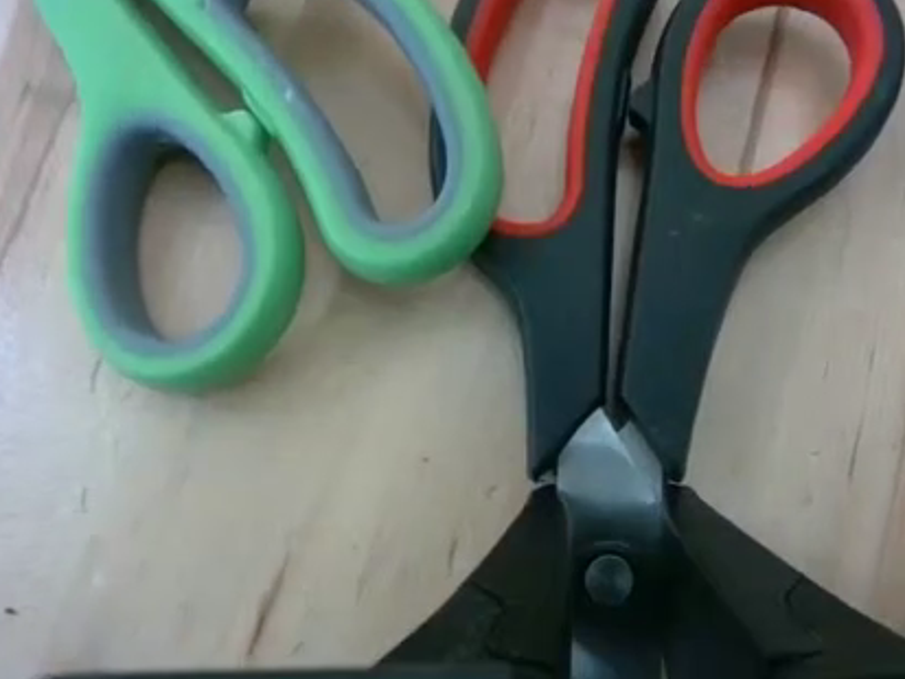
- In the camera's picture, would you move the gripper up or down to point at the green scissors at (154, 114)?
- Up.
- Would you say the green scissors at (154, 114) is left or right of the gripper?
- Left.
- how far in front of the tool tip is the green scissors at (154, 114), along the approach
Use centimetres.
- Approx. 2.7 cm.
